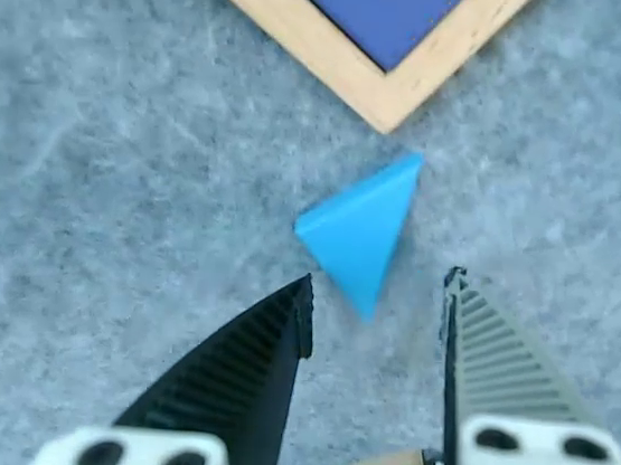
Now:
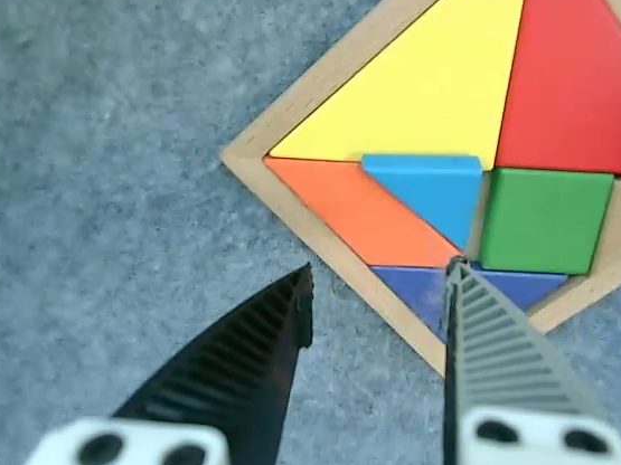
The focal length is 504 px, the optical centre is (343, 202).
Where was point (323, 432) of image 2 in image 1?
[139, 215]
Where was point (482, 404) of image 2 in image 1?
on the gripper
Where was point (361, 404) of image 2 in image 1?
[190, 162]
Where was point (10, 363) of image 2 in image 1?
out of view
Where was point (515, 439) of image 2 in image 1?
on the gripper
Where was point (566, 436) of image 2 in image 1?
on the gripper
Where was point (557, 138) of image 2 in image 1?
out of view
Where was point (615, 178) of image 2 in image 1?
out of view
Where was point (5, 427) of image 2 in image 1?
out of view
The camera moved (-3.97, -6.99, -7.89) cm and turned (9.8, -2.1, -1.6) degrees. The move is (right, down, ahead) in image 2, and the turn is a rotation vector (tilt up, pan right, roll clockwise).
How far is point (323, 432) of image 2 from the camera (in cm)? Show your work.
Match in image 1: (139, 215)
Lens distortion: small
Without the rotation = (139, 215) rotated by (-9.8, 2.1, 1.6) degrees = (155, 296)
Shift in x = 155 - 323 = -168 px
Pixels from centre = 155 - 343 = -188 px
Depth = (focal length * move right - pixels from centre * move ahead) / shift = (504 * (-3.97) - (-188) * (-7.89)) / (-168) = (-2000.88 - 1483.32) / (-168) = -3484.2 / (-168) = 20.7 cm
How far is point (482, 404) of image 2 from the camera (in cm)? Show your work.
Match in image 1: it moves with the camera, so can't triangulate
Estimated depth: about 8.1 cm
